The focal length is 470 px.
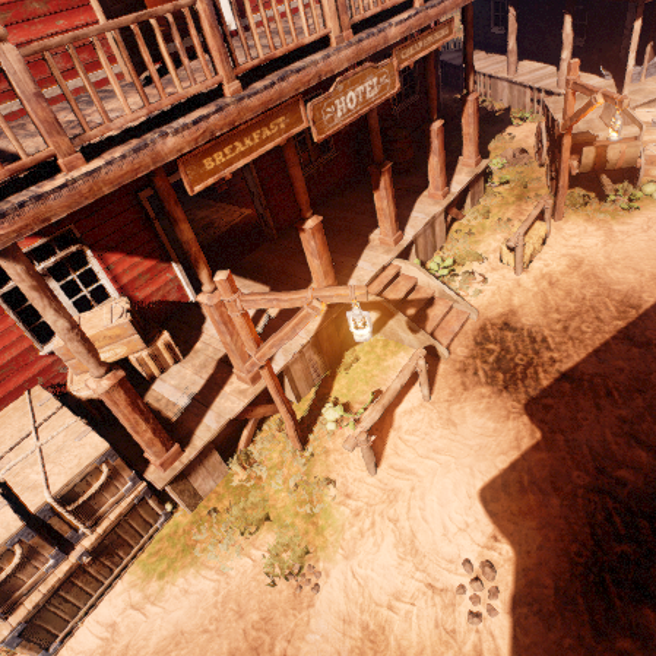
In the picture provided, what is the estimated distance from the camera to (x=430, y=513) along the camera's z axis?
6205 mm

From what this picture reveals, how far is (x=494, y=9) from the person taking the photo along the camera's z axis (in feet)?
56.3

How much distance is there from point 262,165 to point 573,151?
7003mm

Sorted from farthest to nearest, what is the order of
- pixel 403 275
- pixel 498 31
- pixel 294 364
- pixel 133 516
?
pixel 498 31 → pixel 403 275 → pixel 294 364 → pixel 133 516

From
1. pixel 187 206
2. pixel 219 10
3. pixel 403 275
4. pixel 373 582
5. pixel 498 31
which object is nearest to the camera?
pixel 219 10

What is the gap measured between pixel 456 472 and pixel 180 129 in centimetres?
547

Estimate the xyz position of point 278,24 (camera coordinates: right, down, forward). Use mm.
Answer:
(-557, -3524, 5296)

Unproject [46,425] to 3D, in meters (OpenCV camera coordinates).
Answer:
(-3.64, 1.26, 6.46)

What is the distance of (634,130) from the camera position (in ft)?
31.2

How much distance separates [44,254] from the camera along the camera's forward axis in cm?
1040

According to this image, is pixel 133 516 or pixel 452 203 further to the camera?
pixel 452 203

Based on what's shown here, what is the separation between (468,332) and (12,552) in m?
7.09

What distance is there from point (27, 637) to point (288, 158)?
662 cm

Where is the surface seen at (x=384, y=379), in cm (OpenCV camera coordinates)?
(102, 87, 808)

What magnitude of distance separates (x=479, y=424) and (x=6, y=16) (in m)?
8.34

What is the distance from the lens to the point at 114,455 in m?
6.08

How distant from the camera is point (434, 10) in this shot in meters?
7.13

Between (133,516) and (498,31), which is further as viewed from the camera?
(498,31)

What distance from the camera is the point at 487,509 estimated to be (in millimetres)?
6076

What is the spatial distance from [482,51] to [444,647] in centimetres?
2034

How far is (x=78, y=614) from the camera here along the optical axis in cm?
625

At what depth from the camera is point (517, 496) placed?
20.0ft

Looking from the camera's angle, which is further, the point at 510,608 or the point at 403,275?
the point at 403,275
